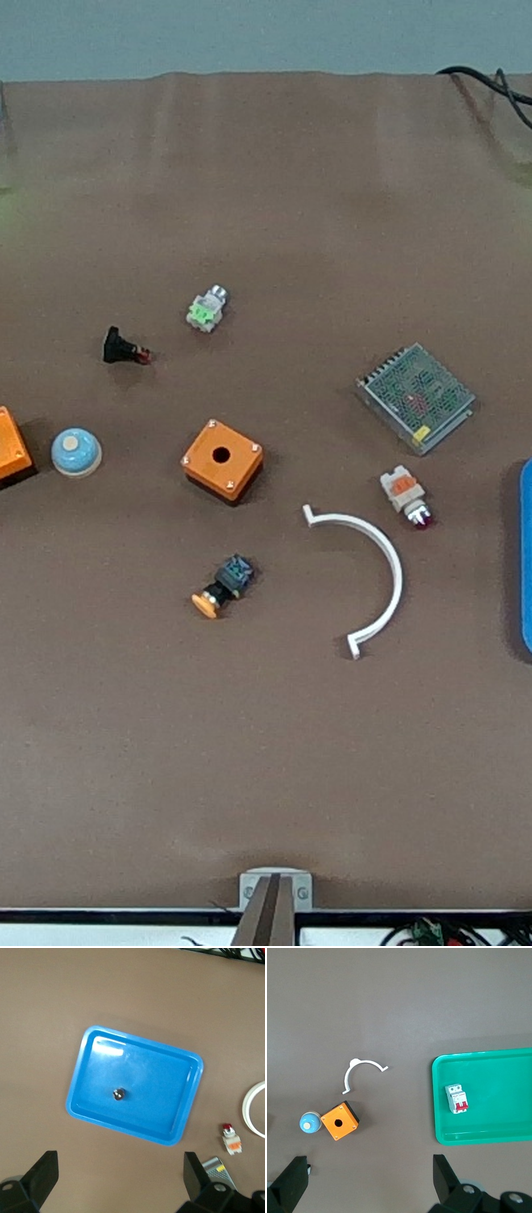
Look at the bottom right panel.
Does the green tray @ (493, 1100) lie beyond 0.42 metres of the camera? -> Yes.
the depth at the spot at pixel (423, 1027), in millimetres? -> The spot at pixel (423, 1027) sits about 610 millimetres away.
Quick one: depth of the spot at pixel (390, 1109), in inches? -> I'd say 25.1 inches.
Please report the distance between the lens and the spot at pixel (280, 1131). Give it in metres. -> It's about 0.633 metres away.
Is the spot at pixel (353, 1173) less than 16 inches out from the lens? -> No.
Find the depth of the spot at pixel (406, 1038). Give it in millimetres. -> I'd estimate 612 millimetres.
